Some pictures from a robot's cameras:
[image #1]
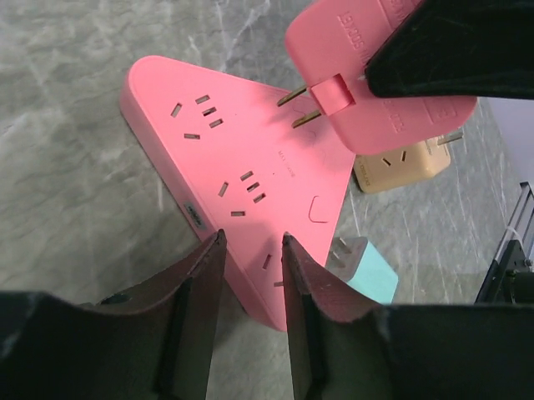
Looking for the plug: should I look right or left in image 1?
right
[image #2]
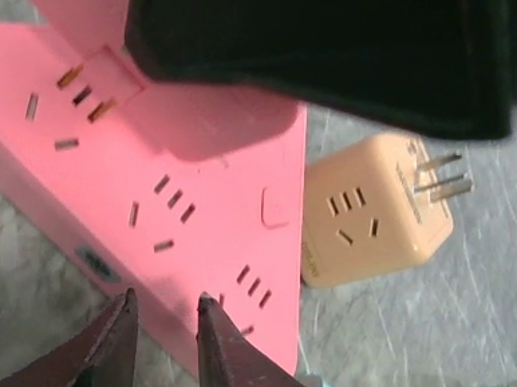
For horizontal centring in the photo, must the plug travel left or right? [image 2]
left
